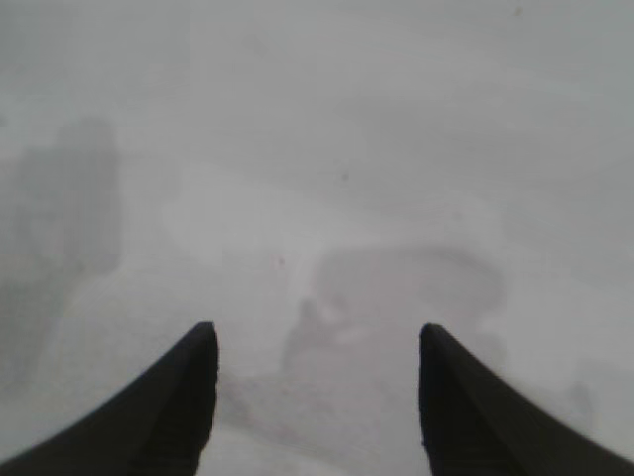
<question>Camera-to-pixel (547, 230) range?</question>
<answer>247 millimetres</answer>
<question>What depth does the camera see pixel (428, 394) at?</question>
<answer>112 millimetres</answer>
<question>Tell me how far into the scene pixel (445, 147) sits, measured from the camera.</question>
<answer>259 millimetres</answer>
